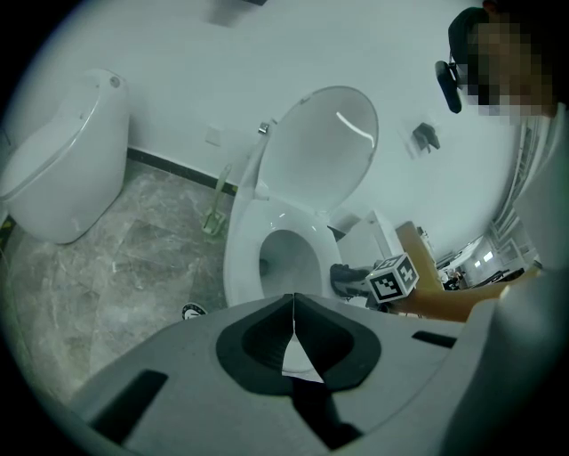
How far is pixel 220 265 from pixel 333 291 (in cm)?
52.8

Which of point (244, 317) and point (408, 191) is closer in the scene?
point (244, 317)

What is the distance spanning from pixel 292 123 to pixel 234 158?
50.4cm

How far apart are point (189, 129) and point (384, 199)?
139.1 cm

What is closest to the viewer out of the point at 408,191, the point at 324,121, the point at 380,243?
the point at 324,121

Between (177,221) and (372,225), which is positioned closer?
(177,221)

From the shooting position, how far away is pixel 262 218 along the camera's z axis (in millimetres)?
363

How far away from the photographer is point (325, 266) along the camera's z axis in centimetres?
42.7

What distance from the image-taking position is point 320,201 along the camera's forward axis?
0.502 metres

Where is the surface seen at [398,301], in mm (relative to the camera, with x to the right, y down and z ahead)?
(234, 157, 221)

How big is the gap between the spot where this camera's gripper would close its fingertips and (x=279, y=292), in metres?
0.449

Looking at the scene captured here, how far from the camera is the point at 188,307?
15.15 inches

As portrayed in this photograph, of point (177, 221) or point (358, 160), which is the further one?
point (177, 221)

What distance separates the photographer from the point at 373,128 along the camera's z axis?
12.82 inches

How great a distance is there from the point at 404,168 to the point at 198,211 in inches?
53.06

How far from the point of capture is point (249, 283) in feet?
0.887

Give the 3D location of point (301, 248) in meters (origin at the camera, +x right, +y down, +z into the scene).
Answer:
(0.044, 0.071, 0.478)

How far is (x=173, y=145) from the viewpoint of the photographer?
1.858 feet

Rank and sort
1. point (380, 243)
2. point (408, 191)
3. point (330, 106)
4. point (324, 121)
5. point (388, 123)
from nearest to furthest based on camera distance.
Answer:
point (330, 106) → point (324, 121) → point (388, 123) → point (380, 243) → point (408, 191)

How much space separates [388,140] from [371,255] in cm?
70.8

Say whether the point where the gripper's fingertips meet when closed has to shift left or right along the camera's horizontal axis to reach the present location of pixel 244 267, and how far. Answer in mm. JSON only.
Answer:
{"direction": "left", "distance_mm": 106}

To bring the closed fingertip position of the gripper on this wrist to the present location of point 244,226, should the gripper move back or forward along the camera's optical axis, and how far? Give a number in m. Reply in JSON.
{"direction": "forward", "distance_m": 0.207}

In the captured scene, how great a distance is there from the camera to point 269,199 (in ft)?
1.314

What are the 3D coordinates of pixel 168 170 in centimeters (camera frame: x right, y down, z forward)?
(-79.6, -38.0, 66.9)

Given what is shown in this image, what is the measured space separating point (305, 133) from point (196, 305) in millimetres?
693

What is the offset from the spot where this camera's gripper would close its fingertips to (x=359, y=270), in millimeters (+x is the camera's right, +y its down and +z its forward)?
(183, 61, 224)

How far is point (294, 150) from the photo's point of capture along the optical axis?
0.365 m
